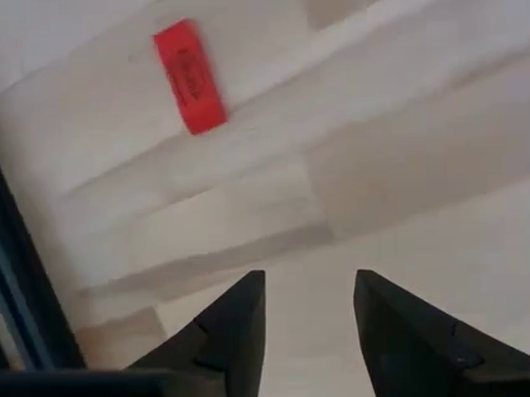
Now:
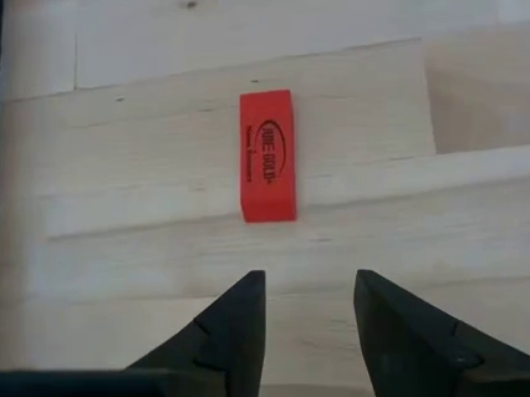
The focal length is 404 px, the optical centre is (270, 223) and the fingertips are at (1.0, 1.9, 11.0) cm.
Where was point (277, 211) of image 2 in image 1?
[211, 119]
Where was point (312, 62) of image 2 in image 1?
out of view
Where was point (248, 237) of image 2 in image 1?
[198, 145]
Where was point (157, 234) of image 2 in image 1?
[135, 165]
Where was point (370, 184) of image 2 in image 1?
[272, 75]
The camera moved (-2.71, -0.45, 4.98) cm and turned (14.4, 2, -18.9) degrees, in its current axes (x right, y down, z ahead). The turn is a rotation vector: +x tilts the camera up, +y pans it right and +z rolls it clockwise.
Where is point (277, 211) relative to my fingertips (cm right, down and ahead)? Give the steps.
Same point in image 1: (211, 119)
Lens distortion: small
Without the rotation = (211, 119) rotated by (-14.4, -2, 18.9) degrees = (219, 206)
Shift in x = 219 - 277 = -58 px
Pixels from centre = 219 - 270 = -51 px
Depth = (focal length · move right - pixels from centre · move ahead) / shift = (404 · (-2.71) - (-51) · 4.98) / (-58) = (-1094.84 - (-253.98)) / (-58) = -840.86 / (-58) = 14.5 cm
Right of the camera = (x - centre x) · depth / focal length = (277 - 270) · 14.5 / 404 = 0.3 cm
Down from the camera = (y - centre y) · depth / focal length = (211 - 223) · 14.5 / 404 = -0.4 cm
Offset = (right, down, depth) - fingertips = (0.3, -0.4, 14.5) - (1.0, 1.9, 11.0) = (-0.7, -2.3, 3.5) cm
Between the fingers? no
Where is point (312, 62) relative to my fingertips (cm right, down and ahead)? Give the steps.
Same point in image 1: out of view, so can't triangulate
Depth by eye ≈ 15.4 cm
Right of the camera = (x - centre x) · depth / focal length = (312 - 270) · 15.4 / 404 = 1.6 cm
Down from the camera = (y - centre y) · depth / focal length = (62 - 223) · 15.4 / 404 = -6.1 cm
Offset = (right, down, depth) - fingertips = (1.6, -6.1, 15.4) - (1.0, 1.9, 11.0) = (0.6, -8.0, 4.4) cm
Between the fingers? no
